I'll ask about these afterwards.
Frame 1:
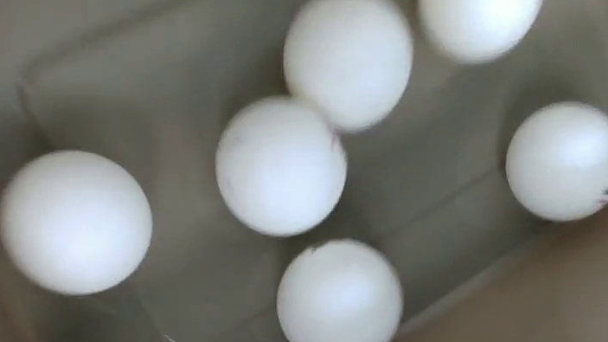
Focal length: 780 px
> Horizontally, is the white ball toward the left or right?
left
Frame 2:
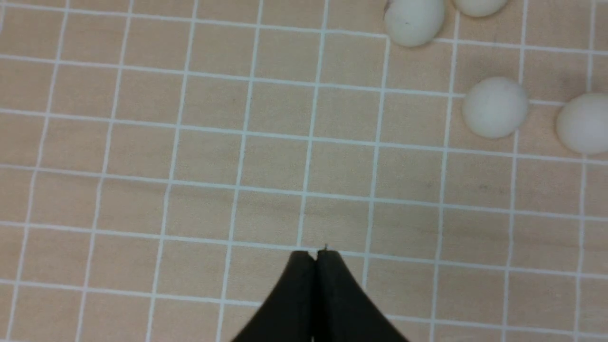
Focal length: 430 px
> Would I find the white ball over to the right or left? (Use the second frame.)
right
